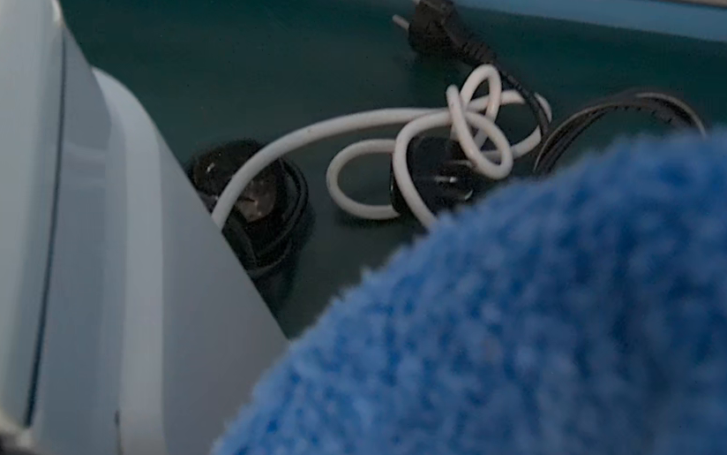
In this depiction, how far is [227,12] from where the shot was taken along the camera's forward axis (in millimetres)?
453

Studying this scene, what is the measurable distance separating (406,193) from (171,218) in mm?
192

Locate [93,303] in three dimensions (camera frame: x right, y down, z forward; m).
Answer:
(-0.048, 0.013, 0.111)

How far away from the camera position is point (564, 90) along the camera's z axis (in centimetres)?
40.1

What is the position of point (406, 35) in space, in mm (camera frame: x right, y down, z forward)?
(32, -118, 430)

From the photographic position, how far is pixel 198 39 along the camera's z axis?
44.3 centimetres

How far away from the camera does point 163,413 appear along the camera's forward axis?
11.6 cm

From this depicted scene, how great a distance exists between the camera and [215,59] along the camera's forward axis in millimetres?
433

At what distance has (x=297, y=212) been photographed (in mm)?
332

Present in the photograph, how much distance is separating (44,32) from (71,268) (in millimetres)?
38

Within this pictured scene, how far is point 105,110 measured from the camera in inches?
5.28

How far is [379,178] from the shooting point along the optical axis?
1.183ft

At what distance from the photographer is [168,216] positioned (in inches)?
5.62

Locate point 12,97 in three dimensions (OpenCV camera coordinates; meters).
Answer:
(-0.053, -0.017, 0.099)
